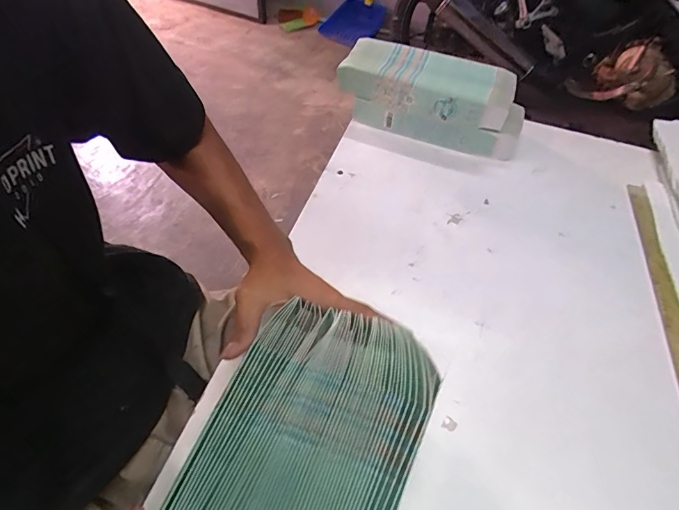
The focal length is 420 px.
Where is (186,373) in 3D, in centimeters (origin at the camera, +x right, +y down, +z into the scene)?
(-17.1, 13.2, 46.2)

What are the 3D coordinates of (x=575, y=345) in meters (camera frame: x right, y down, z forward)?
(0.247, 0.095, 0.439)

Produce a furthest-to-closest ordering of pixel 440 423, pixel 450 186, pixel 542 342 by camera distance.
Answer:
1. pixel 450 186
2. pixel 542 342
3. pixel 440 423

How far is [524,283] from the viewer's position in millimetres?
498

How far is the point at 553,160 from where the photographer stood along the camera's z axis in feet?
2.15

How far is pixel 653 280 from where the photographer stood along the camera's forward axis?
502 mm

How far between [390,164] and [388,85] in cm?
11.1

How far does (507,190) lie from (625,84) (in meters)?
1.27

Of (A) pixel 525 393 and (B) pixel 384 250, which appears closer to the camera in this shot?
(A) pixel 525 393

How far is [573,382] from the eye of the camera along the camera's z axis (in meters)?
0.41

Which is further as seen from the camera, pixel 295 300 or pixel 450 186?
pixel 450 186

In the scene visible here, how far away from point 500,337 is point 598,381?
96mm

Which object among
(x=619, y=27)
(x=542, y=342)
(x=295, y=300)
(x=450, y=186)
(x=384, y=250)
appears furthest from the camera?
(x=619, y=27)

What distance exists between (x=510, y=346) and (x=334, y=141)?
133.9 cm

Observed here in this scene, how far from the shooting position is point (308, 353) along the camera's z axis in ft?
1.07

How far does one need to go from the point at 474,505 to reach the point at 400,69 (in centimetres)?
56.5

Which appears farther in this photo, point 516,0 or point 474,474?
point 516,0

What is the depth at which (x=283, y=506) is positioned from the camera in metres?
0.26

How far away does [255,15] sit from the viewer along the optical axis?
231.8 cm

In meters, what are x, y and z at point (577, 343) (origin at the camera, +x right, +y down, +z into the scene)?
(0.249, 0.093, 0.440)

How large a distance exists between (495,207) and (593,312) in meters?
0.18

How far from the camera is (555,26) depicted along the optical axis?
162.4 centimetres

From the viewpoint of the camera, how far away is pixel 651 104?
1.34m
